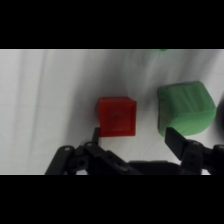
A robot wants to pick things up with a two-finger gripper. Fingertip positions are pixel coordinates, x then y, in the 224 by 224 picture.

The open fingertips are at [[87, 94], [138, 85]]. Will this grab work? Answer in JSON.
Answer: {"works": false, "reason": "slips"}

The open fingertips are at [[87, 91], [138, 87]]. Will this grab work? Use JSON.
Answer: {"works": false, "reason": "slips"}

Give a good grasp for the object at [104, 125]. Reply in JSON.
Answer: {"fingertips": [[92, 116], [137, 114]]}

